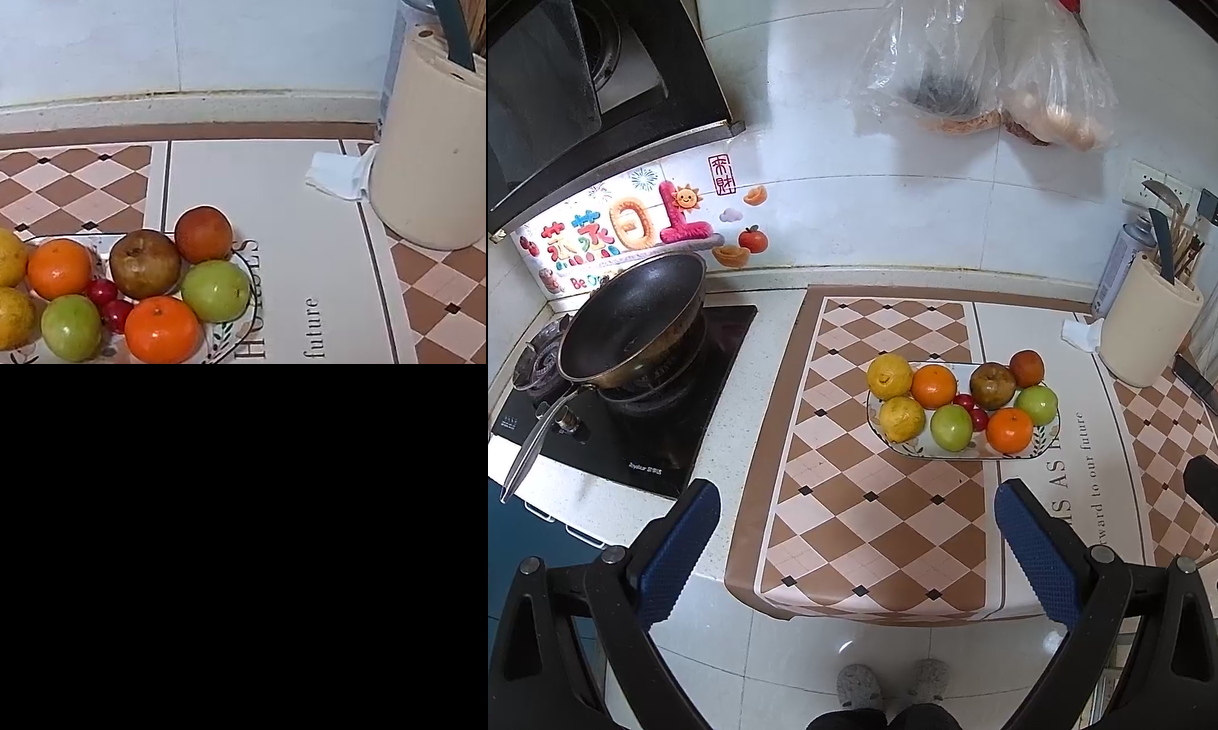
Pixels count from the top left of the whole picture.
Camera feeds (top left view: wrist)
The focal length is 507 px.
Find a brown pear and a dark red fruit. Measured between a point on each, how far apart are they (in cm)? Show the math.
Brown pear: pixel (145, 264), depth ≈ 44.2 cm
Dark red fruit: pixel (204, 234), depth ≈ 44.7 cm
Difference in the image plane ≈ 5.8 cm
Depth difference = 44.7 − 44.2 = 0.5 cm
Total distance = √(difference in the image plane² + depth difference²) = √(5.8² + 0.5²) = 5.8 cm
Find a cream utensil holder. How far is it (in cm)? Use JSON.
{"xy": [452, 152], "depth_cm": 41.6}
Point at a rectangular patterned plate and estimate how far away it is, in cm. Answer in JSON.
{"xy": [231, 340], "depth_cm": 43.3}
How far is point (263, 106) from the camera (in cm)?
64.5
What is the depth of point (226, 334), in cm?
44.4
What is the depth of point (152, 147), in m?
0.644
